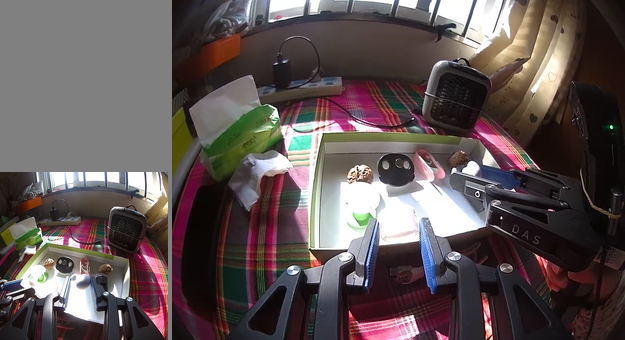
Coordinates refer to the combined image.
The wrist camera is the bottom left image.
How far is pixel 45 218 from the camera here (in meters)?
0.477

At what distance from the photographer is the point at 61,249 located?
22.4 cm

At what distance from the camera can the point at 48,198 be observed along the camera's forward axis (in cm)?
46.7

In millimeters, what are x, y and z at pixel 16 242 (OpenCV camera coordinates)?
(-286, -60, 245)

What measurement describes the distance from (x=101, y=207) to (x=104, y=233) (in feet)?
0.821

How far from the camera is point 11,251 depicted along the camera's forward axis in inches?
10.83

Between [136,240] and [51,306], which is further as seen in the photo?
[136,240]

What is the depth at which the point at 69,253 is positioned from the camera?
0.742 feet

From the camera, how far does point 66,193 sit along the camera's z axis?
430 mm

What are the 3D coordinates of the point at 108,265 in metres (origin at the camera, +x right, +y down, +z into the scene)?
(0.053, 0.020, 0.168)

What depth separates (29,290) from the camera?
9.4cm

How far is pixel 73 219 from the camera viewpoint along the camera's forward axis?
1.290 feet

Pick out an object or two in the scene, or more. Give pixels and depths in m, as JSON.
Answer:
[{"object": "green tissue pack", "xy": [27, 236], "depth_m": 0.270}, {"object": "small fan heater", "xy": [125, 228], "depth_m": 0.194}, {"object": "pink clip", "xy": [84, 267], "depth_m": 0.186}, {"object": "black cylinder", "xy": [101, 280], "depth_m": 0.148}, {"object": "white-and-green cup", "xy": [40, 274], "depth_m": 0.154}]

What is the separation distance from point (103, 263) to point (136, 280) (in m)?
0.105

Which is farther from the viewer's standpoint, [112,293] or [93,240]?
[93,240]

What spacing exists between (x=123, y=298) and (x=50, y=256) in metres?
0.225

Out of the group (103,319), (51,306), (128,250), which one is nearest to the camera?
(51,306)

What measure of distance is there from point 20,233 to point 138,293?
1.494ft
